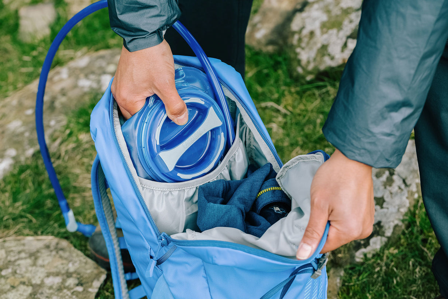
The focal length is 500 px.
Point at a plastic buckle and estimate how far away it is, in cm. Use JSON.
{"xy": [320, 266], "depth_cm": 79.3}
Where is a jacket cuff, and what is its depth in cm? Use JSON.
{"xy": [143, 41], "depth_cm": 82.9}
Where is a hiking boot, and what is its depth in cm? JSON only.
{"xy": [103, 253], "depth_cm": 118.6}
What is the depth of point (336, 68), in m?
1.578
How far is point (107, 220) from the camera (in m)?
1.072
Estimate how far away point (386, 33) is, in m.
0.688
